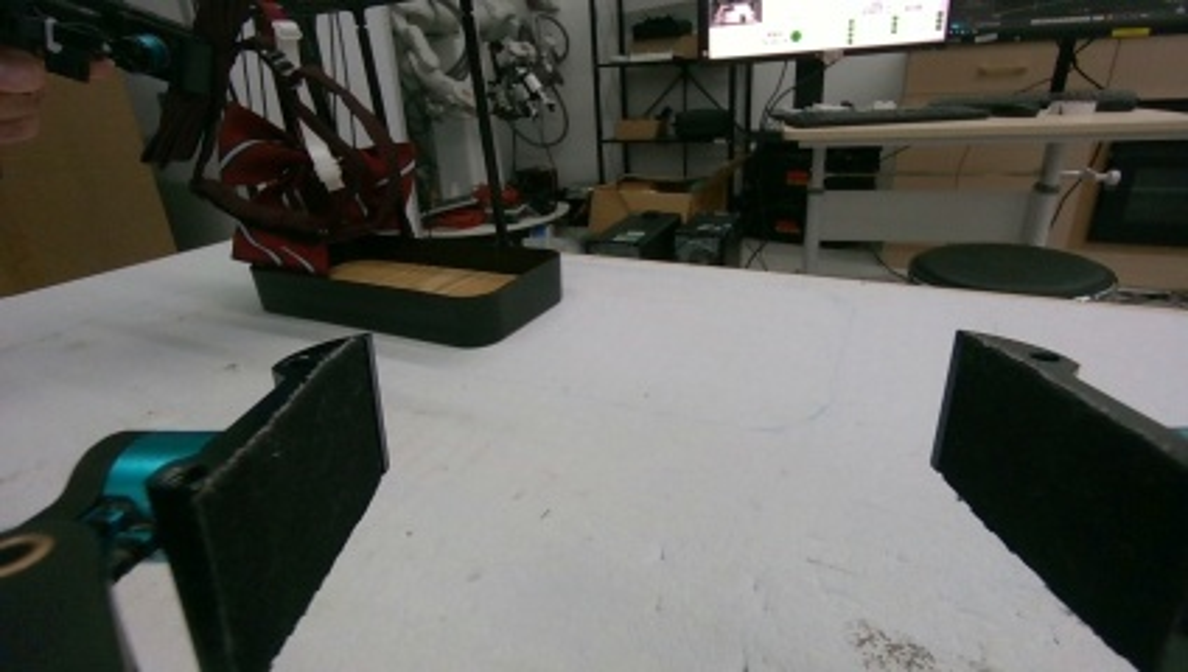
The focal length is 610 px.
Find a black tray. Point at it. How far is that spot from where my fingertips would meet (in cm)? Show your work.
Where the fingertips would meet: at (641, 371), depth ≈ 11.2 cm
Black tray: at (455, 320), depth ≈ 33.2 cm
Ahead = object depth − fingertip depth = 33.2 − 11.2 = 22.0 cm
Right of the fingertips ≈ -8.4 cm
Down from the fingertips ≈ -1.5 cm
Distance = √(ahead² + right² + down²) = √(22.0² + (-8.4)² + (-1.5)²) = 23.6 cm
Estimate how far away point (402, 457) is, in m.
0.241
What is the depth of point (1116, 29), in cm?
138.3
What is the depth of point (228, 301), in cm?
44.0
